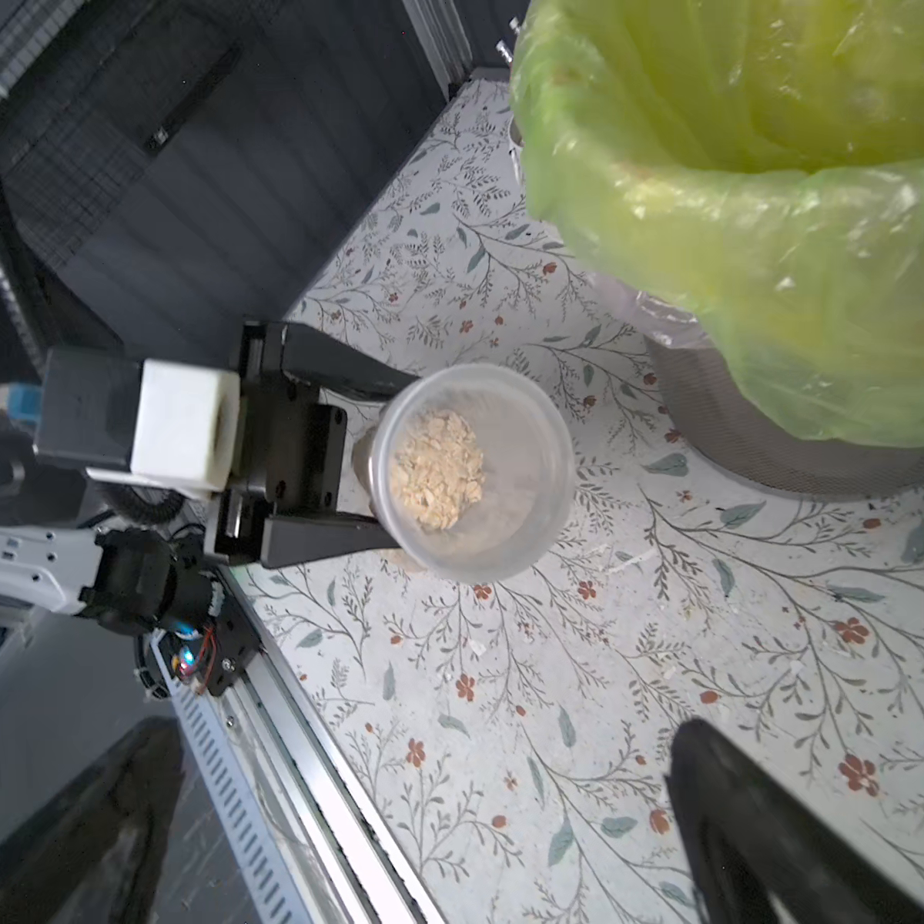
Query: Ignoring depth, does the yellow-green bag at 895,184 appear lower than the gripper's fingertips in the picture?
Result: No.
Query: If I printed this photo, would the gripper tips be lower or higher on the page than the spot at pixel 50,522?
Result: Lower.
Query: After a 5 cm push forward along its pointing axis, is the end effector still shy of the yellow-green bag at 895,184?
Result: Yes.
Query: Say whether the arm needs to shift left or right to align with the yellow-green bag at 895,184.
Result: Right.
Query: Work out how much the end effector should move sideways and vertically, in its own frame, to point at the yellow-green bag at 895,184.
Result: 12.0 cm to the right / 8.6 cm up.
